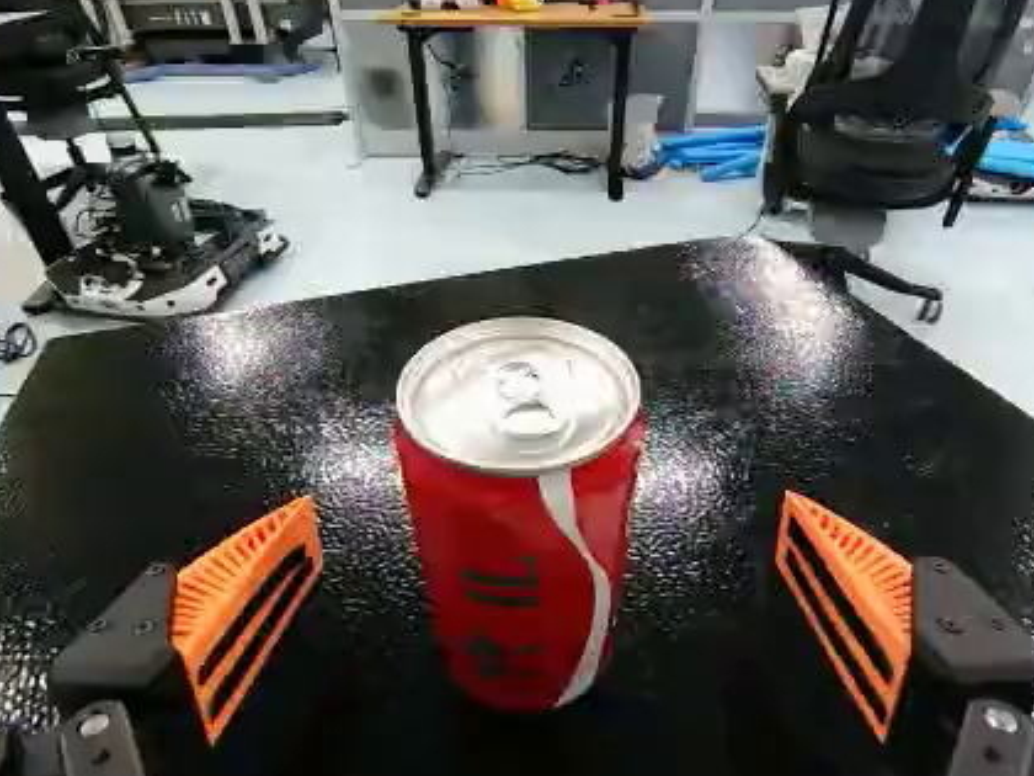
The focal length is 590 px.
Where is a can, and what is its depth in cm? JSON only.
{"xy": [513, 533], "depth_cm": 12.1}
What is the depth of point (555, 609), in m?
0.139
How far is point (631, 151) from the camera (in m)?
2.665
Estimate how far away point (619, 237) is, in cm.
229.2
